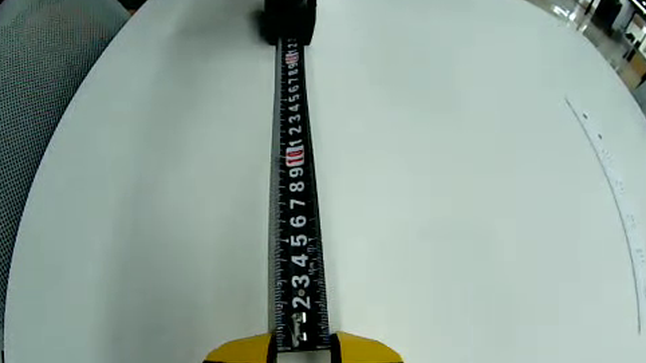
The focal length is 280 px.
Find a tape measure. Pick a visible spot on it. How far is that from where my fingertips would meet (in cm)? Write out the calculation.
Where the fingertips would meet: at (314, 324), depth ≈ 12.5 cm
Tape measure: at (299, 272), depth ≈ 12.7 cm
Forward = object depth − fingertip depth = 12.7 − 12.5 = 0.2 cm
Right of the fingertips ≈ -0.7 cm
Down from the fingertips ≈ -2.6 cm
Total distance = √(forward² + right² + down²) = √(0.2² + (-0.7)² + (-2.6)²) = 2.7 cm
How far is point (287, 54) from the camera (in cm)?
20.2
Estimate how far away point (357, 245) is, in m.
0.145
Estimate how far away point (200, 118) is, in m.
0.181
